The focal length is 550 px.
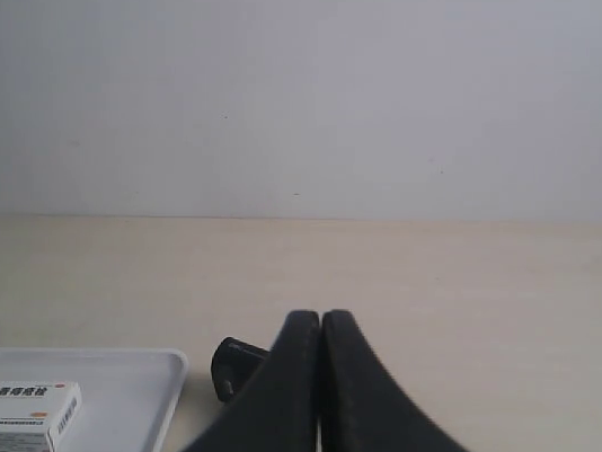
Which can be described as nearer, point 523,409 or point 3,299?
point 523,409

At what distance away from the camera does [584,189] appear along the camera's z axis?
0.768 meters

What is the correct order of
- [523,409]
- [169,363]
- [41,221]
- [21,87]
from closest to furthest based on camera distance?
[523,409] → [169,363] → [21,87] → [41,221]

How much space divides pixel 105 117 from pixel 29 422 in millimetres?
433

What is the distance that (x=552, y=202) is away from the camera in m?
0.784

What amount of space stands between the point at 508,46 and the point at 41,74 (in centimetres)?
61.8

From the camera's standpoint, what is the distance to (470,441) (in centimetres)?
49.7

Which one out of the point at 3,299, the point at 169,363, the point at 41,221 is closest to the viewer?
the point at 169,363

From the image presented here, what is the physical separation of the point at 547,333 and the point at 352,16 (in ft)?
1.423

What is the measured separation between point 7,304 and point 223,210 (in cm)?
30.9

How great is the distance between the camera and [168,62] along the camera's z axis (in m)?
0.734

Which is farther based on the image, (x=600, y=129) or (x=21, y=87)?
(x=21, y=87)

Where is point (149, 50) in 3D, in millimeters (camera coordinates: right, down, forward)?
(-199, -231, 728)

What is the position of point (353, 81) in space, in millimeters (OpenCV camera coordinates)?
(69, -190, 722)

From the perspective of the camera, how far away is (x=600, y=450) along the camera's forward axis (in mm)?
481

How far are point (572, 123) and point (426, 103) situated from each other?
0.631 feet

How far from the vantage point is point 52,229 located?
86.3cm

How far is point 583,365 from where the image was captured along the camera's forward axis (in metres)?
0.564

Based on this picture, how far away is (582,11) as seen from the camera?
2.125ft

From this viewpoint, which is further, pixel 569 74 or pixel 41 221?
pixel 41 221

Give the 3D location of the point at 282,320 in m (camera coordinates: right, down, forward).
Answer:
(-0.021, 0.109, 0.650)

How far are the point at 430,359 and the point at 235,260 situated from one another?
0.300 m

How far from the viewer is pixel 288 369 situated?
3.61 inches
